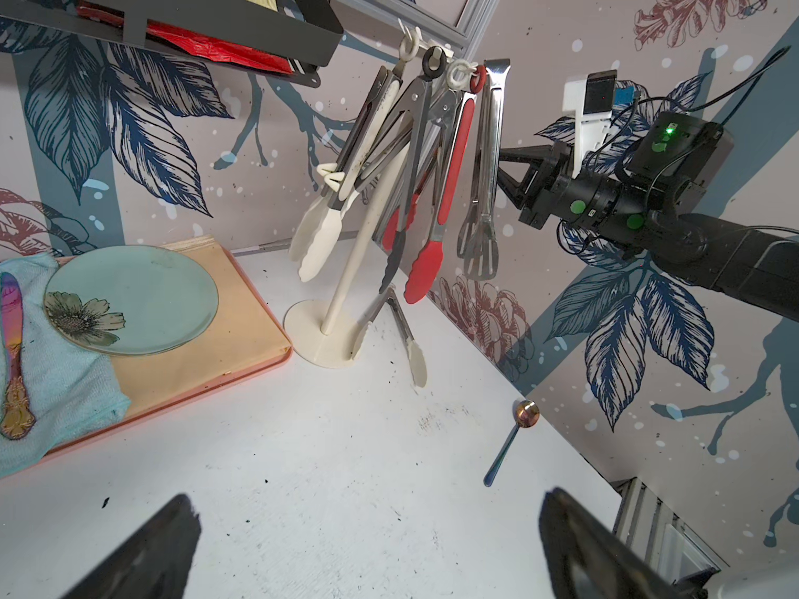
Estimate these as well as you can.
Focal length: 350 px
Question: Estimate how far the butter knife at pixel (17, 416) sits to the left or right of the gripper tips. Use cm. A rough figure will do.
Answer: 34cm to the left

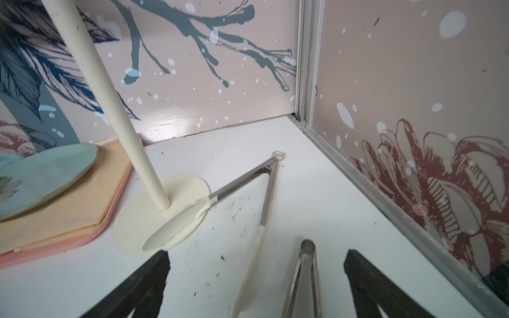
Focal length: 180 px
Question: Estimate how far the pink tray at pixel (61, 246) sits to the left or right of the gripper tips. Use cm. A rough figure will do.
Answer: 25cm to the left

